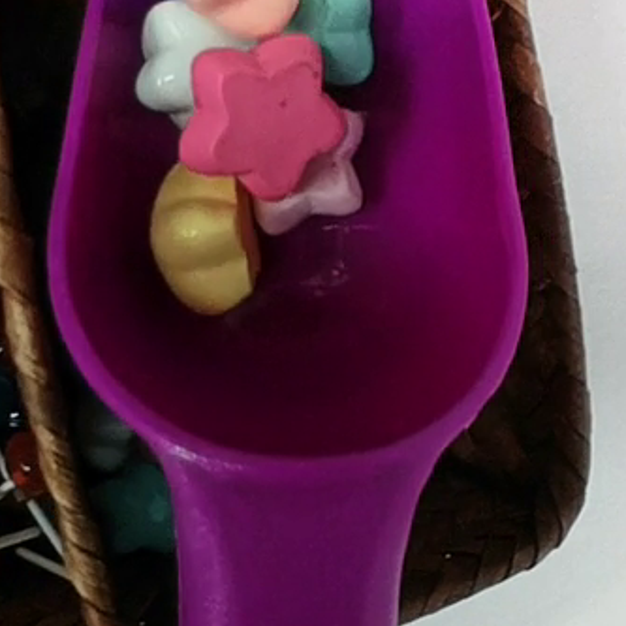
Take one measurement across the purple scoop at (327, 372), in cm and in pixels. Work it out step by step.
Physical size ≈ 4.7 cm
Opposite edges: (83, 372), (504, 372)
Size in pixels = 504 - 83 = 421 px
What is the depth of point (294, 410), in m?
0.078
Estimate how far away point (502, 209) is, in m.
0.079
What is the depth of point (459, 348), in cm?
7.8
